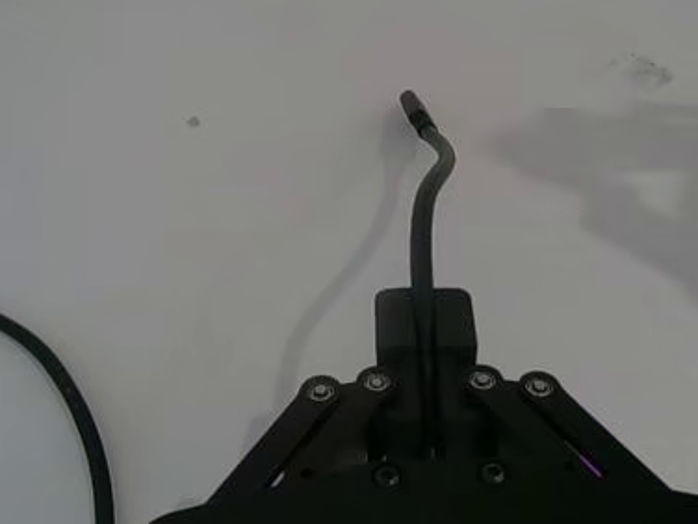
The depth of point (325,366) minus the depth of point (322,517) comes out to 4.4 inches.
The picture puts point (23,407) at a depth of 8.3 inches.
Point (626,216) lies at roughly 9.9 inches from the camera.
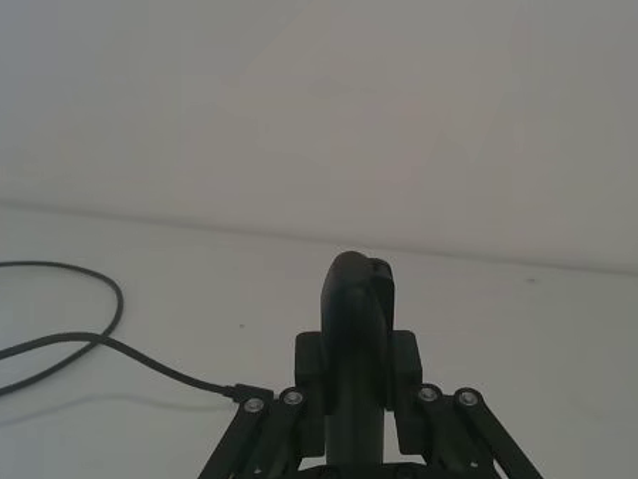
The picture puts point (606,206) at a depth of 18.7 inches.
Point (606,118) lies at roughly 17.2 inches from the camera.
